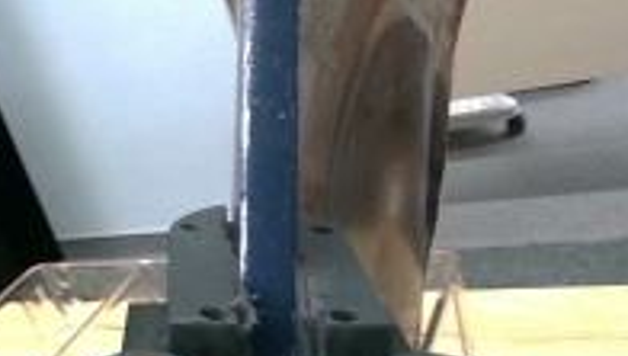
Which of these is closer to the viewer: point x=277, y=123 or point x=555, y=200? Reply in plain English.
Point x=277, y=123, by the look of it.
depth from camera for point x=587, y=309
No need to be exact. Reply in plain English.
0.5 m.
Determine whether point x=20, y=78 is positioned at a distance of less than 0.91 m from the camera.
No.
how much behind point x=267, y=62 is point x=623, y=62
No need to be exact. Reply in plain English.
1.4 m behind.
Checking: how far is point x=587, y=309 from point x=232, y=97? No need to be exact. Reply in plain English.
Close to 1.2 m.
Could you estimate how far point x=232, y=97 is from the camera? No need to be exact. Reply in plain English.
The camera is 1.6 m from point x=232, y=97.
